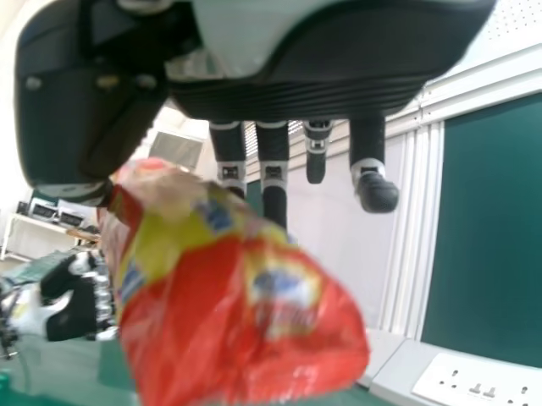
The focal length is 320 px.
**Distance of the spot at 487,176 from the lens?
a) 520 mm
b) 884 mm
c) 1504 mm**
a) 520 mm

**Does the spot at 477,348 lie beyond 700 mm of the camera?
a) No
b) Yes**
a) No

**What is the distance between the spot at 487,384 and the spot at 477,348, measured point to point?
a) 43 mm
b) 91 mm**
b) 91 mm

